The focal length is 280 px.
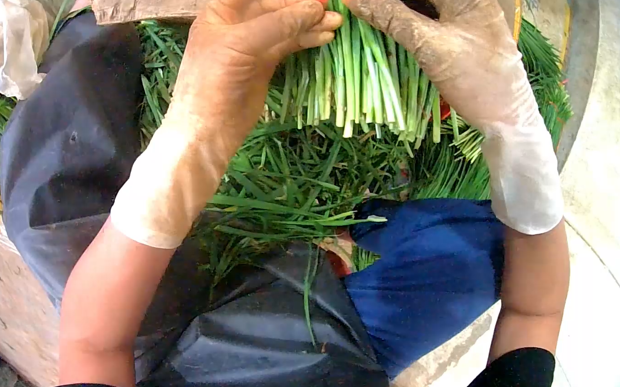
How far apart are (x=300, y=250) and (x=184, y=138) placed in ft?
0.917

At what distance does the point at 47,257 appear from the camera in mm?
153

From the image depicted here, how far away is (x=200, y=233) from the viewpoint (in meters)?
0.312

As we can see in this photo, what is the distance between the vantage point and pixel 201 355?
22.9 centimetres

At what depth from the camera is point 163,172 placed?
151mm

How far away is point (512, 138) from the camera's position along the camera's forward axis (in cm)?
11.9

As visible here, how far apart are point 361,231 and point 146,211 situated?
0.397m

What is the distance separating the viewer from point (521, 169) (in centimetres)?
12.7

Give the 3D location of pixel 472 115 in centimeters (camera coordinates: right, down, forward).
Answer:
(8.6, -4.2, 12.4)

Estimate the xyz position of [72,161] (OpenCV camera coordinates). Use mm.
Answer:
(-200, -34, 175)

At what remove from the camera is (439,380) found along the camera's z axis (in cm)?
95.9

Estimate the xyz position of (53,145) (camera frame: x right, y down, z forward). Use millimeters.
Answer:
(-218, -51, 164)

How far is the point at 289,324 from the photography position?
0.936ft

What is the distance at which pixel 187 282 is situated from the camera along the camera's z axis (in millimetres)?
305

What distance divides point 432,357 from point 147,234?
1366 millimetres
